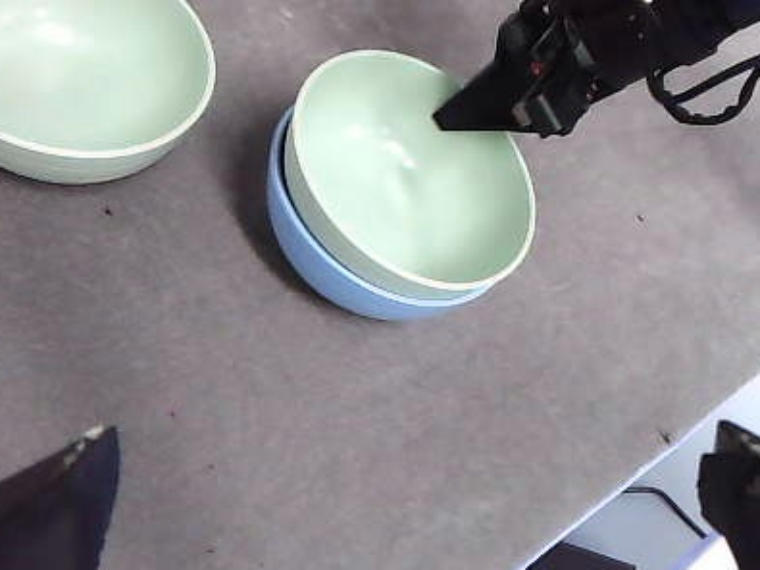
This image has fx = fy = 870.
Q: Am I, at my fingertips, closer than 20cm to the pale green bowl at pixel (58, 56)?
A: No.
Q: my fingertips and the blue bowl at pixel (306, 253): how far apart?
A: 29.4cm.
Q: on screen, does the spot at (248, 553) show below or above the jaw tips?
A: Below.
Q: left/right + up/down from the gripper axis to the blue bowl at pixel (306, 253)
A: Left 5.2cm, down 6.3cm.
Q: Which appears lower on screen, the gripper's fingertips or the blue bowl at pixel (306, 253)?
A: The gripper's fingertips.
